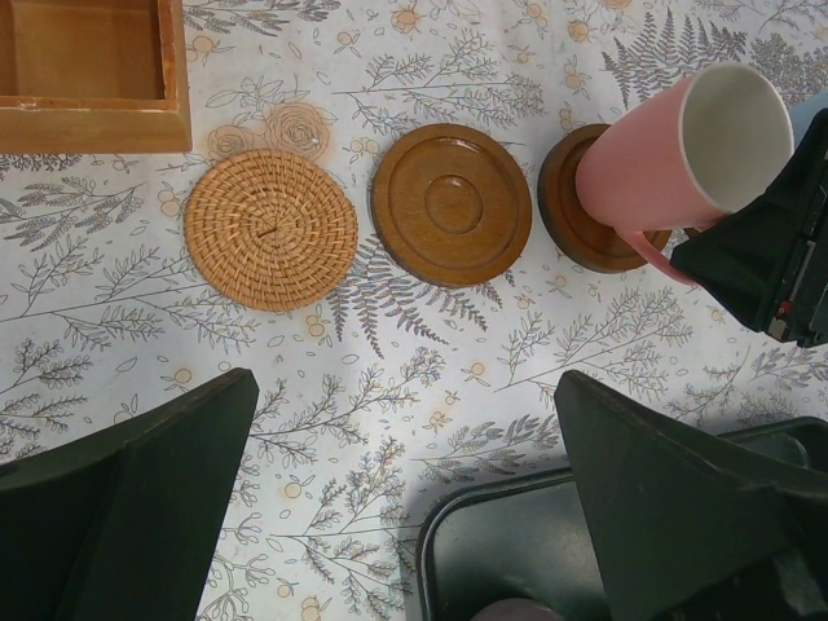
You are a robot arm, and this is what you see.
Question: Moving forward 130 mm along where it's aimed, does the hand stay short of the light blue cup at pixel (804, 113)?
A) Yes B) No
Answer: A)

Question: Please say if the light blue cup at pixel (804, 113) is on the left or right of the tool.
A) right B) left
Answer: A)

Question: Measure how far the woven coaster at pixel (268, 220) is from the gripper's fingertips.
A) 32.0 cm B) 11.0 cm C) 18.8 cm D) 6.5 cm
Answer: C)

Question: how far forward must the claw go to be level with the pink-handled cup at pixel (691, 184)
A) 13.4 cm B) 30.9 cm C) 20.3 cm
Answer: A)

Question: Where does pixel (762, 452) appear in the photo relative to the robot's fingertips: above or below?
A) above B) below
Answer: B)

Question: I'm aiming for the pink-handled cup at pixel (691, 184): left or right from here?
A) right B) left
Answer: A)

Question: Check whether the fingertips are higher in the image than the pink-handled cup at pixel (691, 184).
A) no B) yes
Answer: A)

